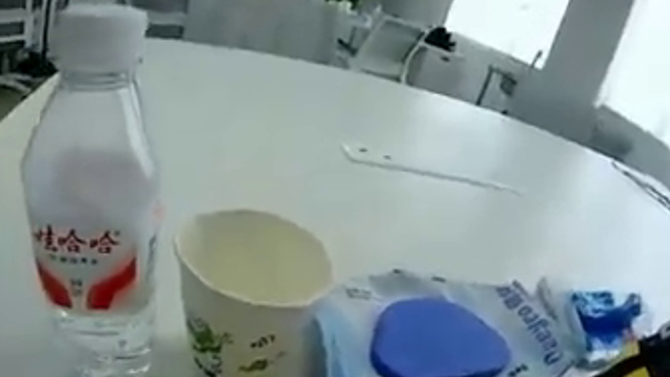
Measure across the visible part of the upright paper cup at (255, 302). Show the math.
True size ≈ 6.3 cm
Edge pixels: (185, 311), (321, 294)
Size in pixels = √((321 − 185)² + (311 − 294)²) = 137 px
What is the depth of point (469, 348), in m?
0.282
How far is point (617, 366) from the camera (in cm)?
27.9
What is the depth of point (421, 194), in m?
0.500
